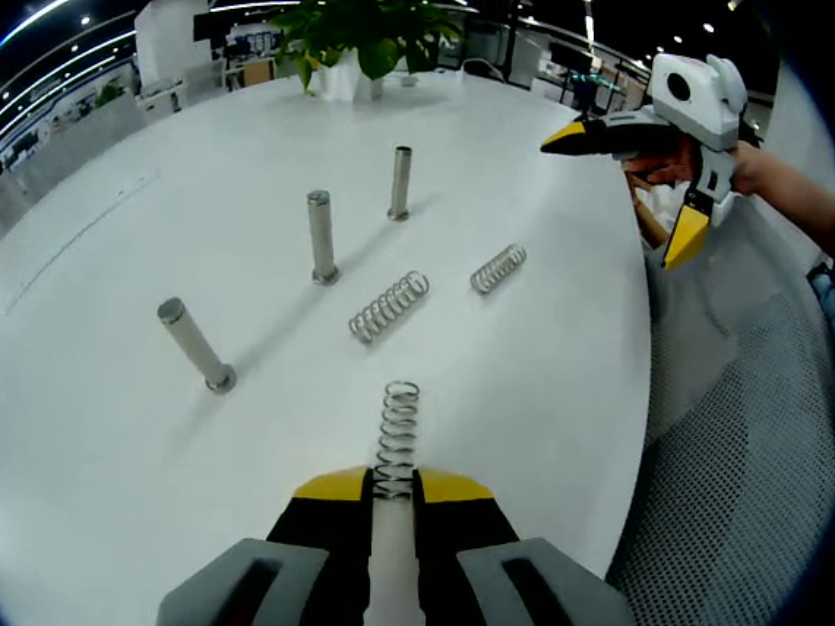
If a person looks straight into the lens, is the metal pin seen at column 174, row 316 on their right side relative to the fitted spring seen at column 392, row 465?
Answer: Yes.
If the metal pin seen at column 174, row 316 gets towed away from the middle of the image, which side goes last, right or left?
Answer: Right.
